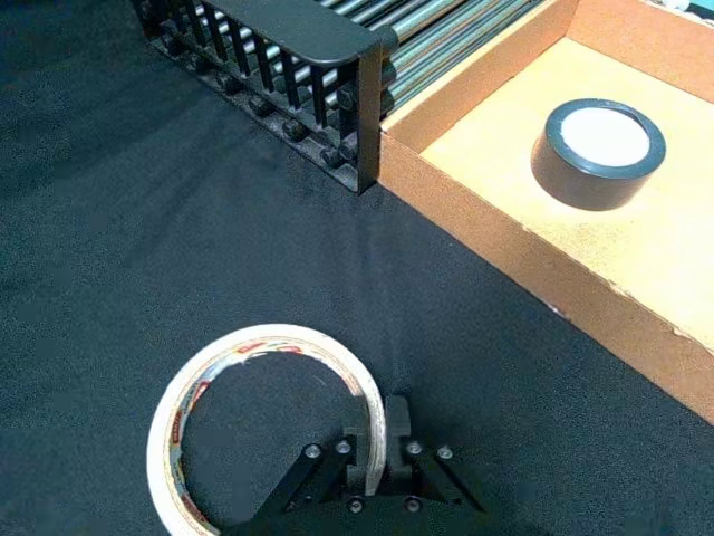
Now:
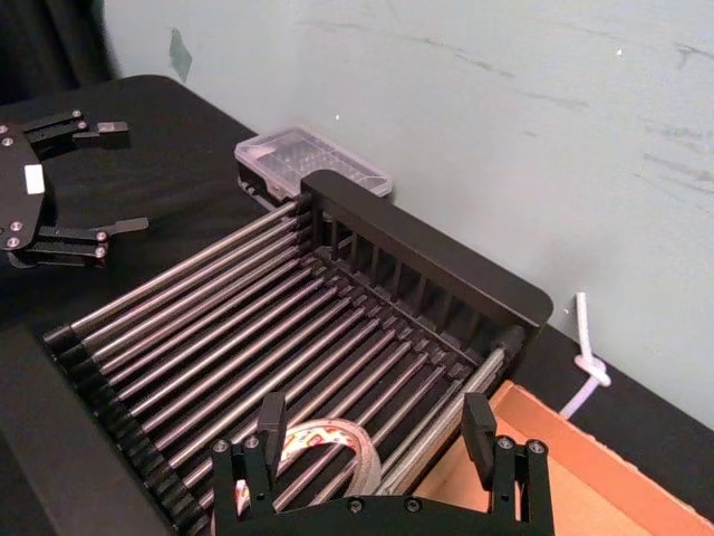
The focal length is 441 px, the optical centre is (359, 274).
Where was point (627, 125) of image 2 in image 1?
out of view
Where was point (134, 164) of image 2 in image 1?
out of view
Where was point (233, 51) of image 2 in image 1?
out of view
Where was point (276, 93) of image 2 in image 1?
out of view
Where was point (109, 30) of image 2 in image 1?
out of view
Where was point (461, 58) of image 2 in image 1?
out of view
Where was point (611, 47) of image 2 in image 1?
out of view
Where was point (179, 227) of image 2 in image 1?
out of view
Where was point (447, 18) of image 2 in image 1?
out of view
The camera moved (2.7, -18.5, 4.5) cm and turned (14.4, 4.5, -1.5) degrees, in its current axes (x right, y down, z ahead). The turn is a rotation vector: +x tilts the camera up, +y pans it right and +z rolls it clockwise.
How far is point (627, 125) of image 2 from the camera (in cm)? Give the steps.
Match in image 1: out of view, so can't triangulate
Depth by eye ~ 27.0 cm
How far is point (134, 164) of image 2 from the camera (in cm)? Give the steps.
Match in image 1: out of view, so can't triangulate
Depth by eye ~ 51.5 cm
